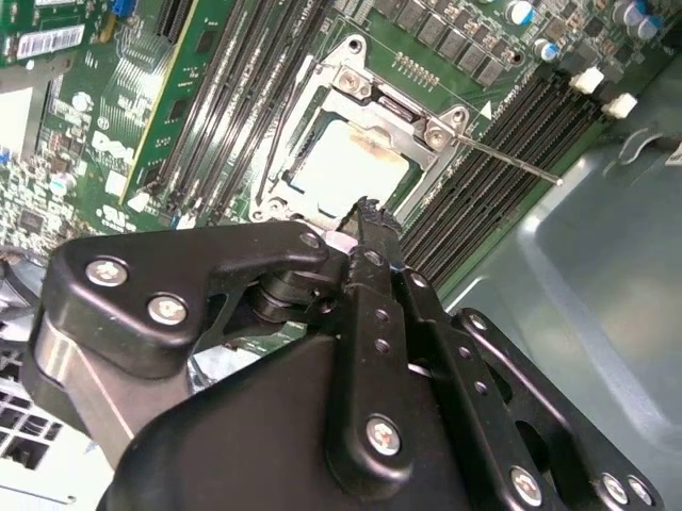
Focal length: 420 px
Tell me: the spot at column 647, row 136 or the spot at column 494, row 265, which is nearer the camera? The spot at column 647, row 136, I think.
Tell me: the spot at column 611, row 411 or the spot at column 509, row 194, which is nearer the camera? The spot at column 611, row 411, I think.
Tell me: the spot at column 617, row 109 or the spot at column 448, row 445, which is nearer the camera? The spot at column 448, row 445, I think.
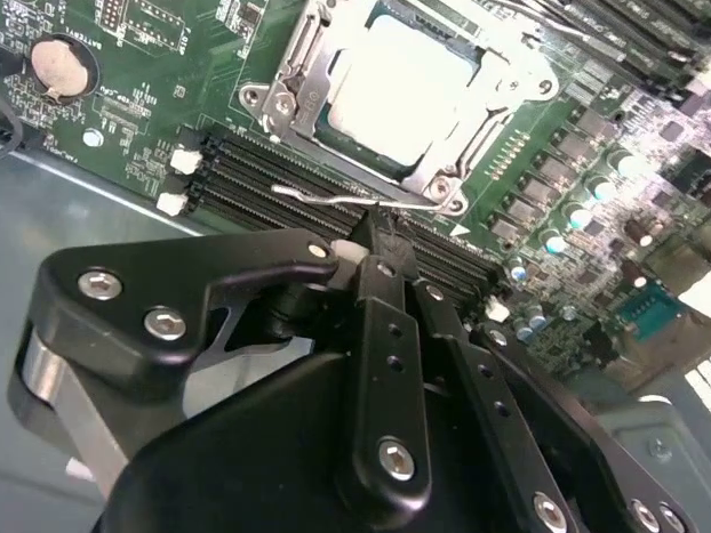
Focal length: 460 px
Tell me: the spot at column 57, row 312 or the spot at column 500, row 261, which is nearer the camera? The spot at column 57, row 312, I think.
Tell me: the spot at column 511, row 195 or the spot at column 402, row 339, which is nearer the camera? The spot at column 402, row 339, I think.
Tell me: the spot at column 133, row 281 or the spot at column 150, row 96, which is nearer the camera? The spot at column 133, row 281, I think.
